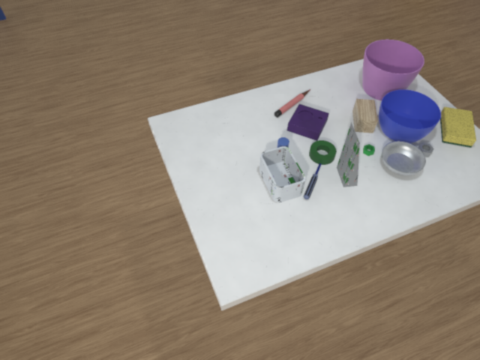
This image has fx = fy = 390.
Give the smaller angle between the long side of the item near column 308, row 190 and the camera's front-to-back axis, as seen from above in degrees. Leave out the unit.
24
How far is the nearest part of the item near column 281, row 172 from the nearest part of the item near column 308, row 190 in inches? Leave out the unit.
0.2
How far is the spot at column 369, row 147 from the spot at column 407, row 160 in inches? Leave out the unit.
3.7
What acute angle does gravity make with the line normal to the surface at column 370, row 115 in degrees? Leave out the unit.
0
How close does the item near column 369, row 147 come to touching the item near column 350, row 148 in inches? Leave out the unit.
2.3
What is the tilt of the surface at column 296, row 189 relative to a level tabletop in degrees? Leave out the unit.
90
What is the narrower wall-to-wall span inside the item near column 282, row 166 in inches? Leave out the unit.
2.5
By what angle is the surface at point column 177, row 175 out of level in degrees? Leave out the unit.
0
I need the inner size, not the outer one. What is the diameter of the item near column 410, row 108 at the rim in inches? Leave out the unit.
5.6
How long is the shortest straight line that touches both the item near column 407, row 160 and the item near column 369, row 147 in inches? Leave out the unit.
0.7
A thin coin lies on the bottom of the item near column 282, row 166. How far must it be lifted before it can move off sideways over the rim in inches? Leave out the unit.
2.1
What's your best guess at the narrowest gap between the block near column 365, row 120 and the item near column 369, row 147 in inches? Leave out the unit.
2.1
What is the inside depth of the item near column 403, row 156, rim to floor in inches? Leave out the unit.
0.9
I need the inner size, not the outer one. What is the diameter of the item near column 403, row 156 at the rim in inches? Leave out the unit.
3.9
